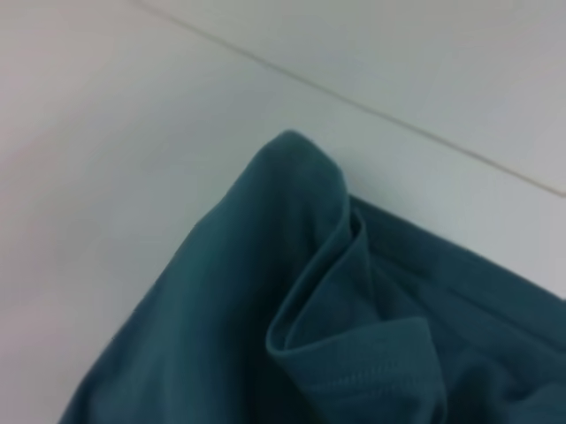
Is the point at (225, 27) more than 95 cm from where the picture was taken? No.
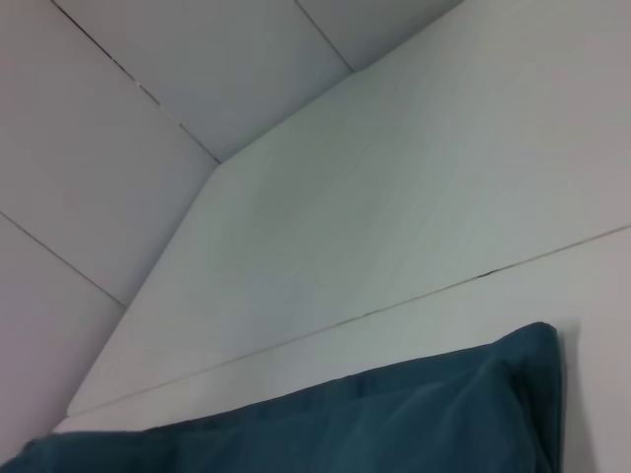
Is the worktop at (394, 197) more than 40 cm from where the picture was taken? Yes.
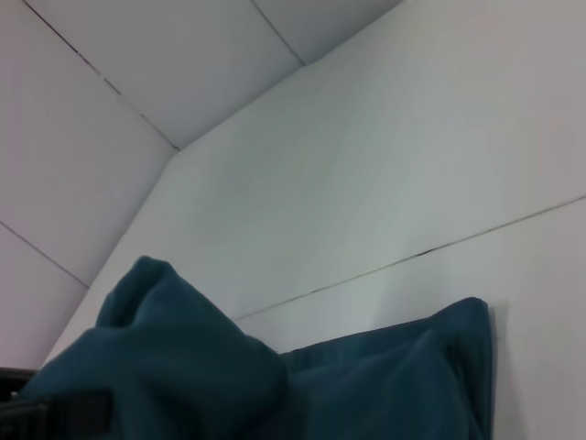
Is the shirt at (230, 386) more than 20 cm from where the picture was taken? Yes.
